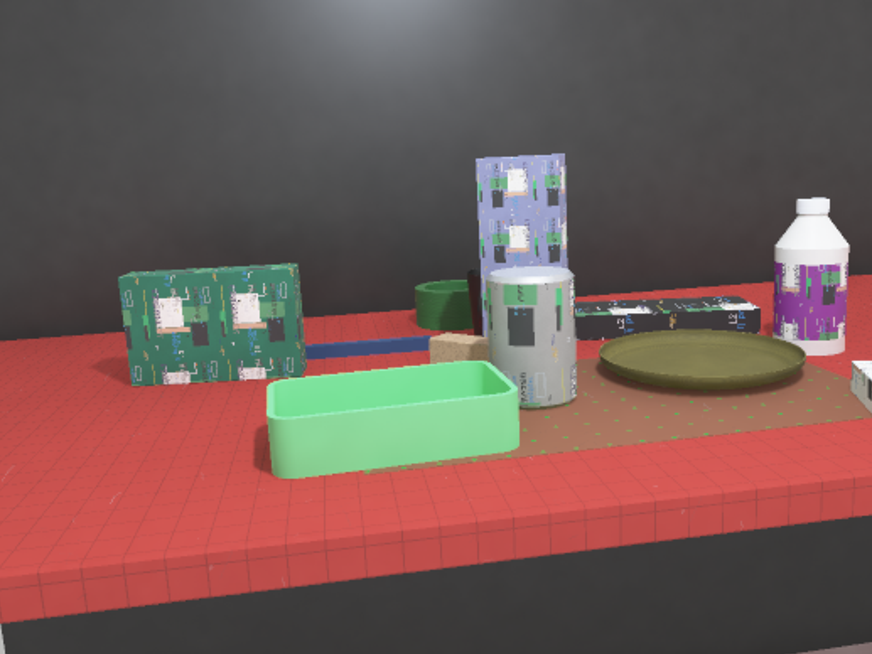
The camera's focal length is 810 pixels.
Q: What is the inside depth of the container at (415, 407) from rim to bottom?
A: ~3.7cm
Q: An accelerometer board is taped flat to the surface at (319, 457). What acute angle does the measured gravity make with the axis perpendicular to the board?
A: ~90°
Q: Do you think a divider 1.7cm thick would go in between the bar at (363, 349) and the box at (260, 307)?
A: yes
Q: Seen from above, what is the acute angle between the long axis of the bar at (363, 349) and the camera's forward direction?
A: ~84°
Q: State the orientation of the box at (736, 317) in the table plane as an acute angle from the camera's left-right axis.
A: ~4°
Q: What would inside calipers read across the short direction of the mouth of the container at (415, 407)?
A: ~9.7cm
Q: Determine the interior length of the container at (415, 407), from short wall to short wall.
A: ~16.7cm
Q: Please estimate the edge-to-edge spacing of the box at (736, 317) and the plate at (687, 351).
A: ~5.5cm
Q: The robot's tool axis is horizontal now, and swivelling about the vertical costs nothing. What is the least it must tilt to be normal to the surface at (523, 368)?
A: ~0°
